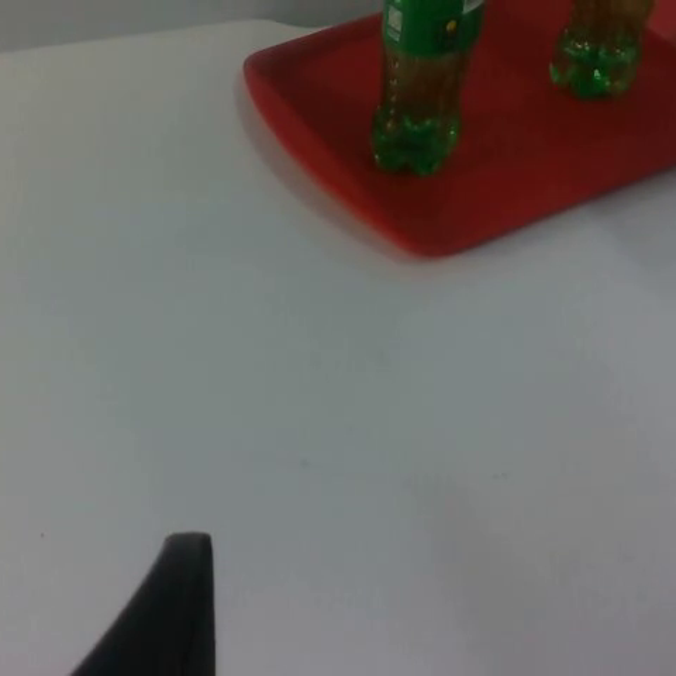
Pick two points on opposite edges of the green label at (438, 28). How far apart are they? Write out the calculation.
True size ≈ 5.7 cm
Edges: (385, 28), (479, 28)
Apparent size = 479 - 385 = 94 px
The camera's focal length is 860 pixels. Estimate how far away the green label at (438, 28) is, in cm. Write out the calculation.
Depth = focal length · true size / apparent size = 860 · 5.7 / 94 = 52.1 cm
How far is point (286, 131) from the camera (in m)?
0.61
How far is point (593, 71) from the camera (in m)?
0.65
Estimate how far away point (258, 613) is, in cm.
41.3
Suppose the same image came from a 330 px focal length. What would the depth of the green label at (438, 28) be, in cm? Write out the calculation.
Depth = focal length · true size / apparent size = 330 · 5.7 / 94 = 20.0 cm
